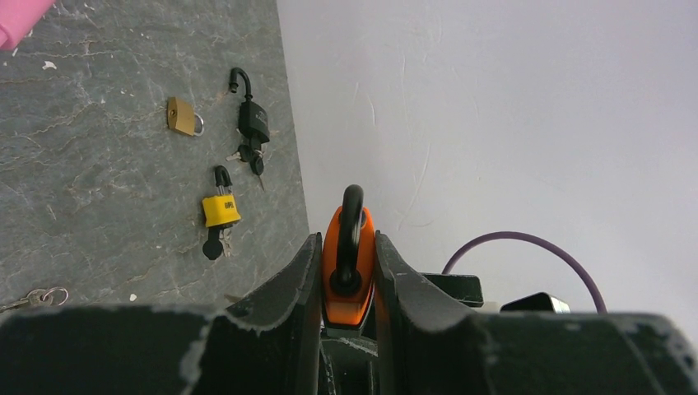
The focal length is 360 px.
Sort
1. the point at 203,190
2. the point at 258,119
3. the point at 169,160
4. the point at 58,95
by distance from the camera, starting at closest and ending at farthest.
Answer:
the point at 58,95
the point at 169,160
the point at 203,190
the point at 258,119

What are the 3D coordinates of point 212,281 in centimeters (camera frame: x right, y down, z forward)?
(-17.5, 10.1, 43.8)

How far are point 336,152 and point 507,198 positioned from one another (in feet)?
1.227

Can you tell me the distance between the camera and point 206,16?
0.486 m

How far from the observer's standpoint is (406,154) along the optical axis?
0.762m

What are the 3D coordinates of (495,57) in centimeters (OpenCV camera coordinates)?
(27.8, -28.2, 70.5)

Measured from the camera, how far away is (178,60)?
42.0cm

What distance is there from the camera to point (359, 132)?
777 millimetres

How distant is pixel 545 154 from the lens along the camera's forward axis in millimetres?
705

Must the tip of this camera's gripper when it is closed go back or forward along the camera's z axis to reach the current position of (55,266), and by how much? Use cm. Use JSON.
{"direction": "forward", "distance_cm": 11.2}

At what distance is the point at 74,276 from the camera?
10.79 inches

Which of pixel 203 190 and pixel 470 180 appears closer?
pixel 203 190

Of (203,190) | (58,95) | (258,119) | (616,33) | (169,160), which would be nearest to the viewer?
(58,95)

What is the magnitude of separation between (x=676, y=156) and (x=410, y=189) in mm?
495

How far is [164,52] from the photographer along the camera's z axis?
15.72 inches

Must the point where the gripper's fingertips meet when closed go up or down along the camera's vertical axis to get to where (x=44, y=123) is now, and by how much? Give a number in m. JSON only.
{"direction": "up", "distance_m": 0.075}

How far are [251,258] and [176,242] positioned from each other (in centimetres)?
15.6

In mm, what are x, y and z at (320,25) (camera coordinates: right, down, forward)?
(-74, -375, 769)

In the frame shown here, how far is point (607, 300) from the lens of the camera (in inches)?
28.10

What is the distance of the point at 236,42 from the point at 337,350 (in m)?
0.529

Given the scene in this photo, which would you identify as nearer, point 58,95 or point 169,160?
point 58,95

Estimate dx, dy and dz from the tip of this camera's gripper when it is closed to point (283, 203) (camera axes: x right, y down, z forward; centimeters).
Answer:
(-13.1, -1.0, 51.5)

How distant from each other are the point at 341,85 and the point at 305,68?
8.9 cm

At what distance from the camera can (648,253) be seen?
68.7cm

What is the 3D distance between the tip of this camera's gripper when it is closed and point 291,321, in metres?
0.081

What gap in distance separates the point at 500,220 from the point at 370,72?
0.413 m
